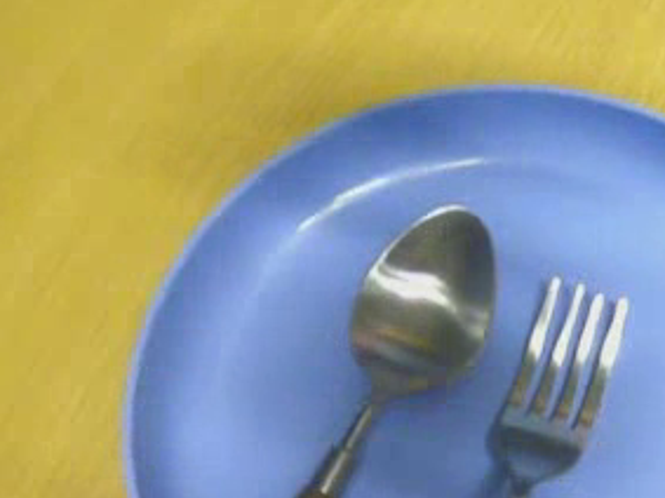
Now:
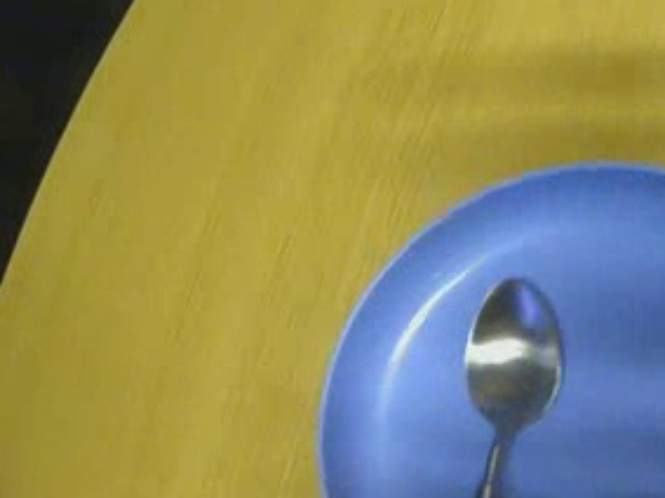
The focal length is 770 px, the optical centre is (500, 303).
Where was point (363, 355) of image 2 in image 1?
[224, 260]
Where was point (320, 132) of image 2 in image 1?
[230, 13]
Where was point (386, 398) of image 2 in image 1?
[242, 316]
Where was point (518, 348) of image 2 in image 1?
[437, 291]
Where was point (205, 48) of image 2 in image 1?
out of view
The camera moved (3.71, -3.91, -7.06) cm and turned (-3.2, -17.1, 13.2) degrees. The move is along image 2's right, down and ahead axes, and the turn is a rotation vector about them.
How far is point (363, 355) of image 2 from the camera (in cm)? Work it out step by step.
Match in image 1: (224, 260)
Lens distortion: too large to triangulate
Depth by eye ≈ 29.9 cm
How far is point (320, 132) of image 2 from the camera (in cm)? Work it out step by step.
Match in image 1: (230, 13)
Lens distortion: too large to triangulate
Depth by eye ≈ 39.0 cm
